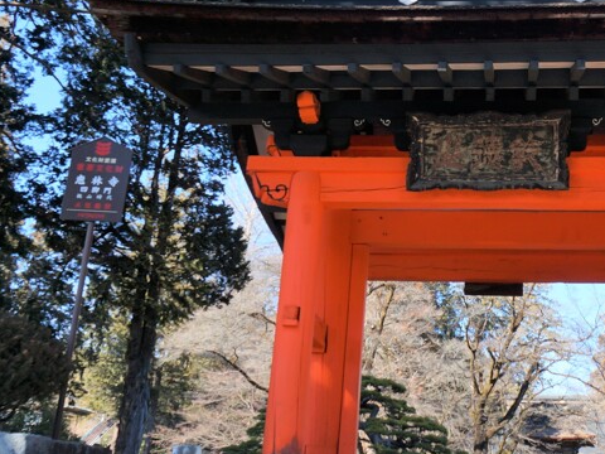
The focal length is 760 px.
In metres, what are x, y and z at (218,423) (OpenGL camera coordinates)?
(-2.09, -5.06, -20.08)

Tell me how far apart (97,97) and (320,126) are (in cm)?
648

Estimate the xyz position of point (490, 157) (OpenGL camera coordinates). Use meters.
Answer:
(1.58, 0.59, -6.19)

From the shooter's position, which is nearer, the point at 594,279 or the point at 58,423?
the point at 58,423

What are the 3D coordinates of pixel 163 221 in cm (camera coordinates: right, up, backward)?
(-212, 9, -1231)

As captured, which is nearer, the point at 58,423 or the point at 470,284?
the point at 58,423

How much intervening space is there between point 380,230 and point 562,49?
132 inches

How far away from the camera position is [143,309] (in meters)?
11.9

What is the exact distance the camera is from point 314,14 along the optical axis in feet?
18.9

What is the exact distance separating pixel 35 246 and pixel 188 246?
244 cm

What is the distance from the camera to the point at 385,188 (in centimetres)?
648

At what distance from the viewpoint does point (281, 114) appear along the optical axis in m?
6.68

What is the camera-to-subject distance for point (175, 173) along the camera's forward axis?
12957mm

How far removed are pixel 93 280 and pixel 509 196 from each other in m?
7.81

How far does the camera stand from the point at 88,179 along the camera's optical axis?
6744mm

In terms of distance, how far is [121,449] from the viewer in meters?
11.6

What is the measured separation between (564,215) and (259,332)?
12.6 metres

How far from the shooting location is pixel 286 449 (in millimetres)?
5758

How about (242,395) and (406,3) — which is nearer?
(406,3)

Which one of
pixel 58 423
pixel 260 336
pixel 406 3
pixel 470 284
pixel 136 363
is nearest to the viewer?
pixel 58 423

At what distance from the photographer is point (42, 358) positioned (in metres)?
5.28

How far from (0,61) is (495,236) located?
854 centimetres

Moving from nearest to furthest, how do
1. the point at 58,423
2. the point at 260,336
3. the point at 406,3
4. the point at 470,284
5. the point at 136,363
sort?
the point at 58,423, the point at 406,3, the point at 470,284, the point at 136,363, the point at 260,336
